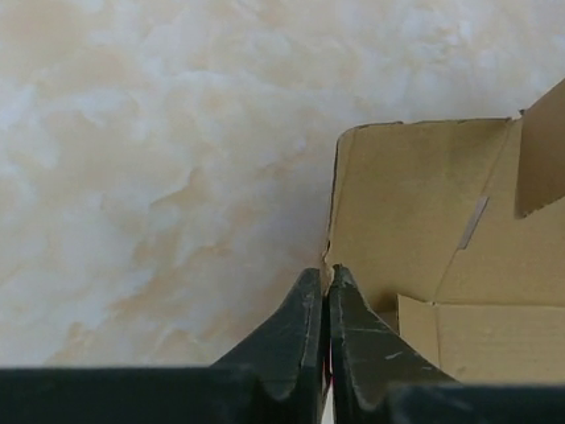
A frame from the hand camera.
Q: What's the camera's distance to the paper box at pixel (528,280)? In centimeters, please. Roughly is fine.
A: about 22 centimeters
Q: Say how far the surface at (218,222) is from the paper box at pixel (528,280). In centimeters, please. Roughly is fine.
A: about 14 centimeters
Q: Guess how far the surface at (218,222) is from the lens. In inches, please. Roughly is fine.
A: about 9 inches
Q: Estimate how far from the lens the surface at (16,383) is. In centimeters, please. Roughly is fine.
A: about 4 centimeters
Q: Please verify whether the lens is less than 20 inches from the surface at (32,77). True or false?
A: true
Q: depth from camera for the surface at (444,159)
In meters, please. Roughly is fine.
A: about 0.17 meters
